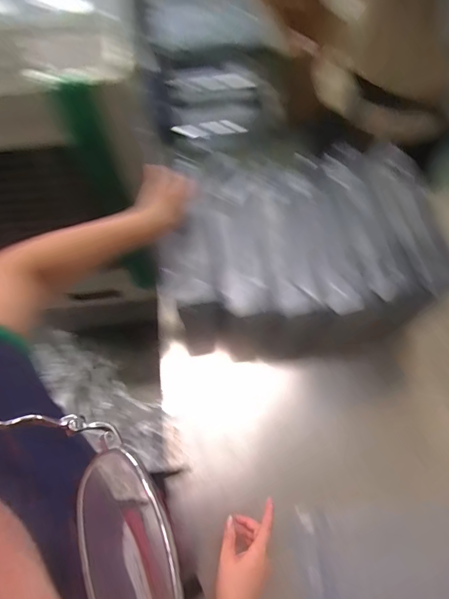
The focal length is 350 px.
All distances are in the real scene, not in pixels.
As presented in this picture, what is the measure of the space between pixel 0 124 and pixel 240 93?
139.7 centimetres

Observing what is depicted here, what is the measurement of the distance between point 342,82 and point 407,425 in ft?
2.81

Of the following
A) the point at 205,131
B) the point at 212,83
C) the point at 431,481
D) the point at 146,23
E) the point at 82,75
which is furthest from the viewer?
the point at 205,131

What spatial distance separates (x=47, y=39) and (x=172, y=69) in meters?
1.06

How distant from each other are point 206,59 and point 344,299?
132.0cm

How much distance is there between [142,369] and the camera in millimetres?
1462

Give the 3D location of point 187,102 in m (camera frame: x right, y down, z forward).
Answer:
(-0.176, -0.944, 1.793)

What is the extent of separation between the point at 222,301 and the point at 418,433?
0.66 m

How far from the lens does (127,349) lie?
1.44 m

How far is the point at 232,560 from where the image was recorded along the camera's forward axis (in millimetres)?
461

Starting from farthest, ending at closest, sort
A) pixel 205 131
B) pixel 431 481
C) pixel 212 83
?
1. pixel 205 131
2. pixel 212 83
3. pixel 431 481

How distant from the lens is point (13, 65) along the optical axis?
62.5 centimetres

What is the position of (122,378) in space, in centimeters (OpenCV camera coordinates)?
(-42.0, 33.1, 145.6)

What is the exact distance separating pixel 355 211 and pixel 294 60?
1.27 meters

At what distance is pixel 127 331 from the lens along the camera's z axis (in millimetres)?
1424

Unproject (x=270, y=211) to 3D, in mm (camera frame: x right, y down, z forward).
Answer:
(89, -167, 688)

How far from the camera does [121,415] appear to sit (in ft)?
4.64

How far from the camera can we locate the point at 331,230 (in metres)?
0.72

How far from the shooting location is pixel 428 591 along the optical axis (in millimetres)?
660

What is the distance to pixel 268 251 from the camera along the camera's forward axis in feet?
2.31

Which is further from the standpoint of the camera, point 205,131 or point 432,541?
point 205,131

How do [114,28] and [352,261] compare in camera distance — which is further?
[352,261]
